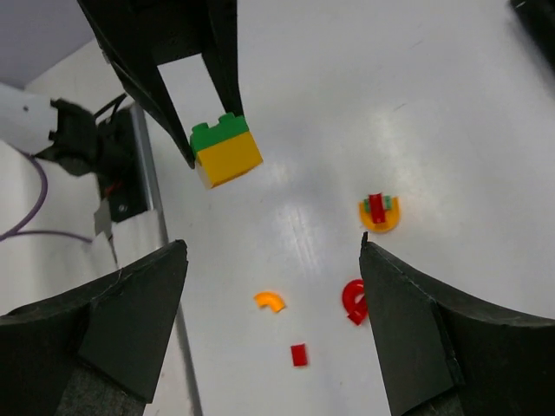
Does the yellow brick at (228, 159) fall short of being as far from the camera as the yellow curved lego at (270, 299)?
A) no
B) yes
Answer: B
Raising the minimum range of a depth filter until one of the yellow curved lego at (270, 299) or the yellow brick at (228, 159) is dropped, which goes first?
A) the yellow curved lego
B) the yellow brick
Answer: B
